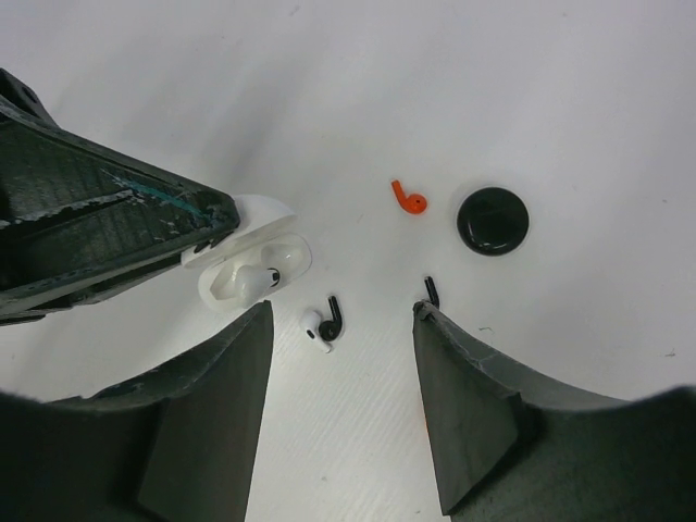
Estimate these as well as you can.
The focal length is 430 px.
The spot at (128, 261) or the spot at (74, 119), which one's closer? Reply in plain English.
The spot at (128, 261), I think.

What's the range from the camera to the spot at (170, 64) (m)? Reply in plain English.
It's 0.355 m away.

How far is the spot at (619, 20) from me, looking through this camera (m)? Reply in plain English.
Roughly 0.318 m from the viewpoint.

